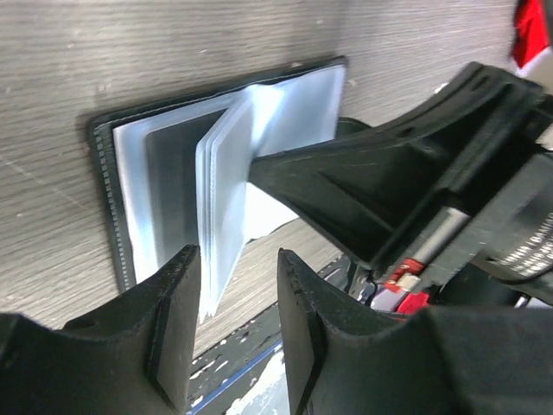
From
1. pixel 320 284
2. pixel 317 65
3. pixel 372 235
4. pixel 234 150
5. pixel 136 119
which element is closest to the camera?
pixel 320 284

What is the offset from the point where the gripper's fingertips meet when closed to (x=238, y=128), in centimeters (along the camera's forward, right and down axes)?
(1.6, -0.1, -5.4)

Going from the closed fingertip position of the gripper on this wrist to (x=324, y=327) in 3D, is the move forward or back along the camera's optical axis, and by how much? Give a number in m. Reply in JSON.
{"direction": "back", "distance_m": 0.078}

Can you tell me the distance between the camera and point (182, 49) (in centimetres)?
14.4

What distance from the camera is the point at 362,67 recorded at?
9.88 inches

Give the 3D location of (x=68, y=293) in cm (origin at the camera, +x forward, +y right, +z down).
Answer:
(15.4, -9.0, 3.7)

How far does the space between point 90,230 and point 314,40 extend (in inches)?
5.88

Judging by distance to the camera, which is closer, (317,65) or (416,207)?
(416,207)

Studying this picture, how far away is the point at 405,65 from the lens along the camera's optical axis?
0.297 metres

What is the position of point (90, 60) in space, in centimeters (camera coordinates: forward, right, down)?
(12.0, -6.2, -4.9)

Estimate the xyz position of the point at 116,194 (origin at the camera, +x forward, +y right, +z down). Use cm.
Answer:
(14.9, -6.6, -0.5)

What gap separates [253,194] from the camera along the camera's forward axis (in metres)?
0.211

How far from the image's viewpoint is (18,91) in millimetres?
107

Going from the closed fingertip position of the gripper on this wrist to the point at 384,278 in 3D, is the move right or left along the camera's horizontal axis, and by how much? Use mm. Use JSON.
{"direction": "right", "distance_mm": 66}

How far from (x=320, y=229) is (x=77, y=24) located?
136mm

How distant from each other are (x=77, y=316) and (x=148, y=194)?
0.215 feet

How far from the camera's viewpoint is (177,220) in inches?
7.14

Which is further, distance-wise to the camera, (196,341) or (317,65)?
(196,341)

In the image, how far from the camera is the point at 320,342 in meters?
0.066

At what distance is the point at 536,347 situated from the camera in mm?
34

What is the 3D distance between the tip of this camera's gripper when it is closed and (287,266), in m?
0.035

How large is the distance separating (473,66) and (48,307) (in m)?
0.213

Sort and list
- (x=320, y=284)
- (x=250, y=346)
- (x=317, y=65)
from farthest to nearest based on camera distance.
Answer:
(x=250, y=346) > (x=317, y=65) > (x=320, y=284)

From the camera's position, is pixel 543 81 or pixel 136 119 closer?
pixel 136 119

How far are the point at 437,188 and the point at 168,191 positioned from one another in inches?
4.64

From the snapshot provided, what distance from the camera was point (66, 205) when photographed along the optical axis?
136 mm

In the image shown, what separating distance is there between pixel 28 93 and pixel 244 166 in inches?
3.88
